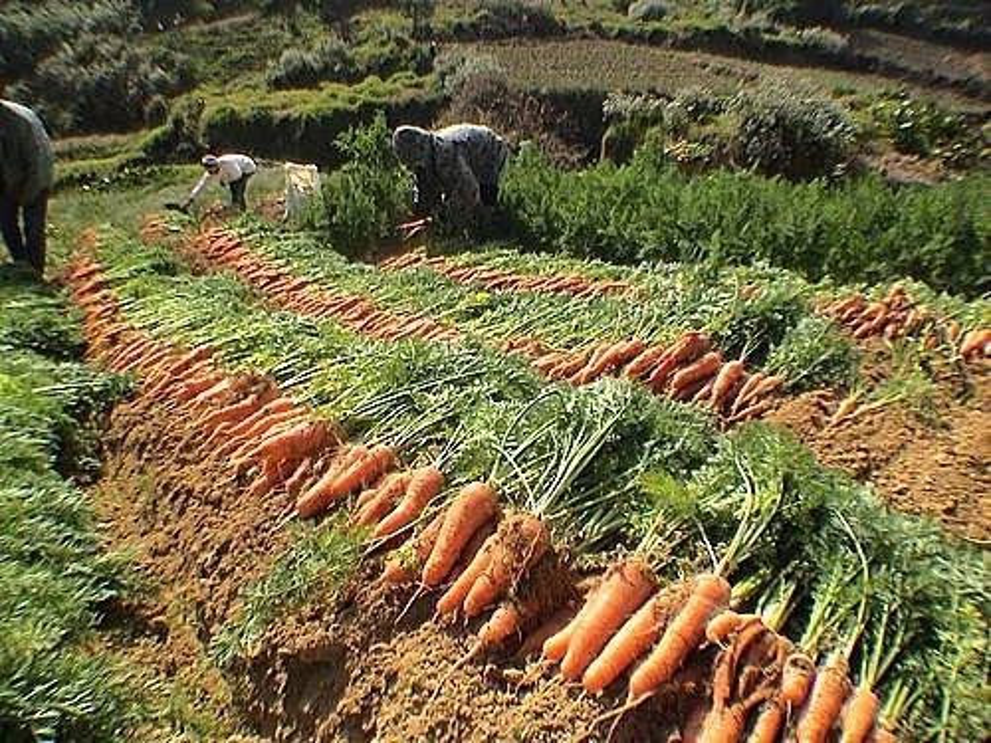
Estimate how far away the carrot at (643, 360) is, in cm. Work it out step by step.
Edge pixels: (624, 377), (663, 346)
Actual span ≈ 30.7 cm
Span in pixels = √((663 − 624)² + (377 − 346)²) = 50 px
Focal length ≈ 880 px
Distance = focal length × actual span ÷ span in pixels = 880 × 30.7 ÷ 50 = 540.3 cm
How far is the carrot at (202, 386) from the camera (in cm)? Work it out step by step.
Edge pixels: (176, 401), (222, 375)
Actual span ≈ 32.5 cm
Span in pixels = √((222 − 176)² + (401 − 375)²) = 53 px
Distance = focal length × actual span ÷ span in pixels = 880 × 32.5 ÷ 53 = 539.6 cm
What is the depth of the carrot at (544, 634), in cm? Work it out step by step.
Edge pixels: (517, 659), (571, 607)
Actual span ≈ 26.9 cm
Span in pixels = √((571 − 517)² + (659 − 607)²) = 75 px
Distance = focal length × actual span ÷ span in pixels = 880 × 26.9 ÷ 75 = 315.6 cm
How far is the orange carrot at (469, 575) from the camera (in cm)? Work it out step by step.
Edge pixels: (495, 538), (436, 615)
Actual span ≈ 36.1 cm
Span in pixels = √((495 − 436)² + (615 − 538)²) = 97 px
Distance = focal length × actual span ÷ span in pixels = 880 × 36.1 ÷ 97 = 327.5 cm
